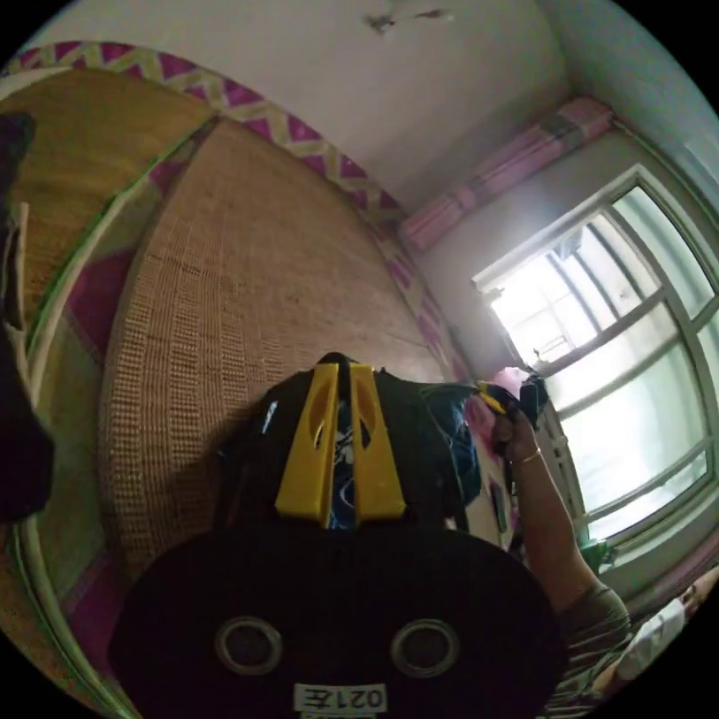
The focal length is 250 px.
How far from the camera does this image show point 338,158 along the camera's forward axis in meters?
1.438

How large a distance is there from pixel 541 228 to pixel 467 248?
1.974ft

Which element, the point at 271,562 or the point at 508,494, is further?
the point at 508,494

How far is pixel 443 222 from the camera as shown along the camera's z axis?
1.782 metres

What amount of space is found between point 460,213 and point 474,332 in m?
0.970

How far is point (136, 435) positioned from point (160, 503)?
0.262 ft

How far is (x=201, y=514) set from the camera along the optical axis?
0.214 m

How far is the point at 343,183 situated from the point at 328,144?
0.329 meters

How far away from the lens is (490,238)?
162.5 centimetres

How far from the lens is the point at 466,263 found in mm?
1757

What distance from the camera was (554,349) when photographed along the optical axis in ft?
5.053

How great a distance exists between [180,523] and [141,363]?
0.648 ft

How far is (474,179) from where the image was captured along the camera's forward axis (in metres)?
1.505

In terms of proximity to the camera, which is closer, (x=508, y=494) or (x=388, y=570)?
(x=388, y=570)

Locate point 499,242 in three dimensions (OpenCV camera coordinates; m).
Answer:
(1.049, -0.869, 1.584)

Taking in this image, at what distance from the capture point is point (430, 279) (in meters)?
1.922

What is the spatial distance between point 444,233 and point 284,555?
2.248 meters

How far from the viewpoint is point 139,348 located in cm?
24.3

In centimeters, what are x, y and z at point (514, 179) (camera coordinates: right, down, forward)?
(120.0, -137.0, 140.3)

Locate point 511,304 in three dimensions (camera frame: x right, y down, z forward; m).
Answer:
(1.207, -0.435, 1.746)
